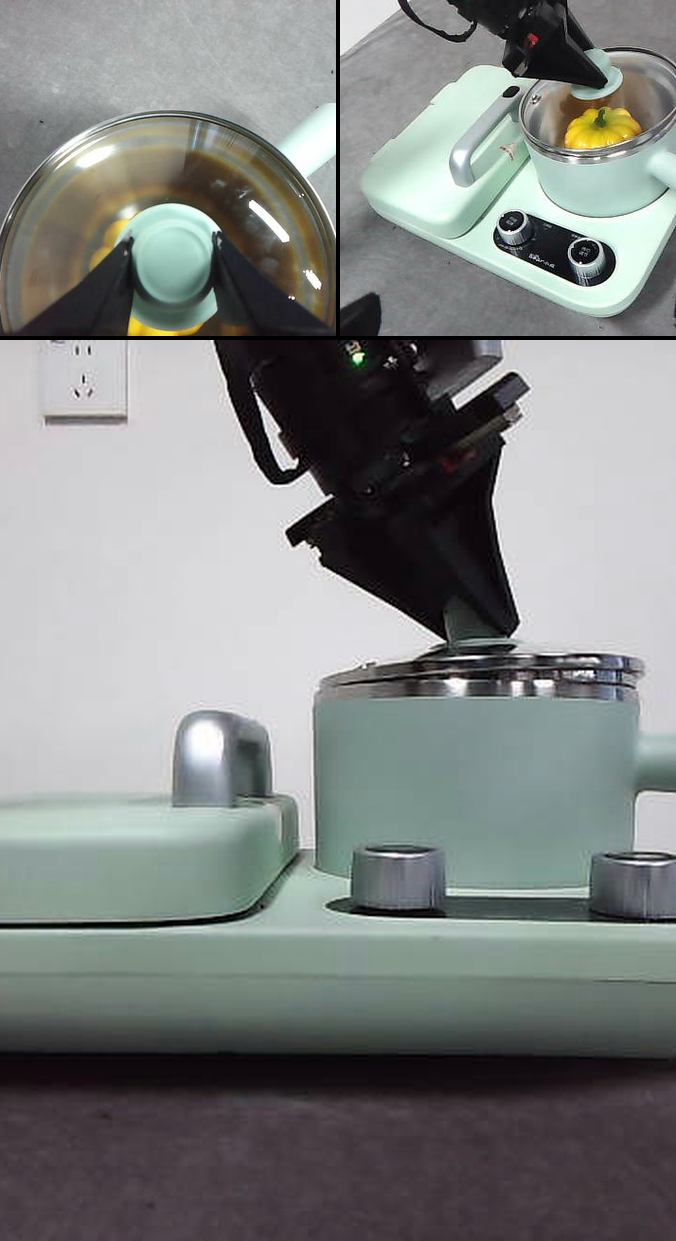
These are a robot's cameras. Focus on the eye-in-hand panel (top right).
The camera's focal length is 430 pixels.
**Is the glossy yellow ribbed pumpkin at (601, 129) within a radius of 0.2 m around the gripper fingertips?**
No.

